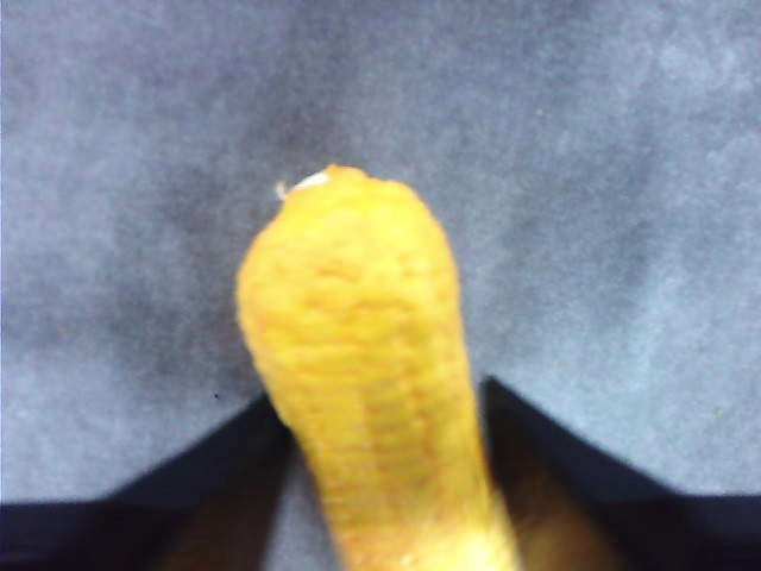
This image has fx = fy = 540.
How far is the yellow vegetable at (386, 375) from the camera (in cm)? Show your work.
Physical size ≈ 4.1 cm
Endpoints: (272, 401), (468, 358)
Size in pixels = √((468 - 272)² + (401 - 358)²) = 201 px
Depth = focal length × physical size / size in pixels = 540 × 4.1 / 201 = 11.0 cm
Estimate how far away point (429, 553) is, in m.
0.112
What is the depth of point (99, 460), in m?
0.137
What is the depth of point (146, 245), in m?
0.130
